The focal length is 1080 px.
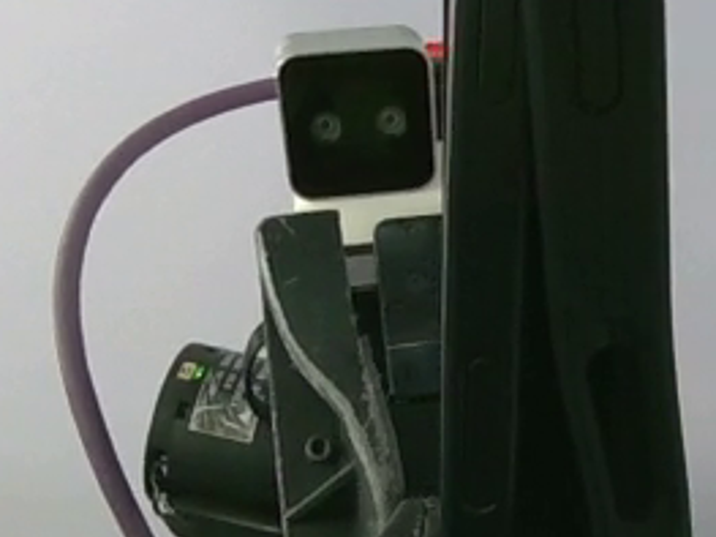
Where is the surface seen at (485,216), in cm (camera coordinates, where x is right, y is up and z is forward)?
(1.3, 0.5, 10.6)

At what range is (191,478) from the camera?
35.2 cm

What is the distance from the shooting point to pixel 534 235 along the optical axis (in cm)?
10.6

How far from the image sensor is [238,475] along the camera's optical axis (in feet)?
1.14

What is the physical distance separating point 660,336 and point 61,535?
73.7 centimetres

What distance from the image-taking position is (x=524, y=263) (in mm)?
106

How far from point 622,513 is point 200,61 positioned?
0.63m

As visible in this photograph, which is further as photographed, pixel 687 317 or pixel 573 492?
pixel 687 317

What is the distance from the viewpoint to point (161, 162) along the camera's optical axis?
719 mm

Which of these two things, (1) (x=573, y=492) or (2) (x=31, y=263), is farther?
(2) (x=31, y=263)

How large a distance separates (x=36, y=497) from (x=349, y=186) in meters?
0.54

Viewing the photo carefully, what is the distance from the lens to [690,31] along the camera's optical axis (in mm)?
701

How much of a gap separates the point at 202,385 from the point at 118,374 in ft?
1.35

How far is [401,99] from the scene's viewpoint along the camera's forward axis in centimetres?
30.4

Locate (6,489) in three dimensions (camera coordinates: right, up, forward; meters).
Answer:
(-0.244, -0.156, 0.773)

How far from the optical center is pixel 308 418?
261mm

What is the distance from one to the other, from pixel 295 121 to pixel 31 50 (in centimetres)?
45.7

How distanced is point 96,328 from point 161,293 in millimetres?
52

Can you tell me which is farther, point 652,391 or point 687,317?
point 687,317

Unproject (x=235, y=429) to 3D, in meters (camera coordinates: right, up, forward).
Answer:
(-0.039, -0.052, 0.349)

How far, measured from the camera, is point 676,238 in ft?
2.38
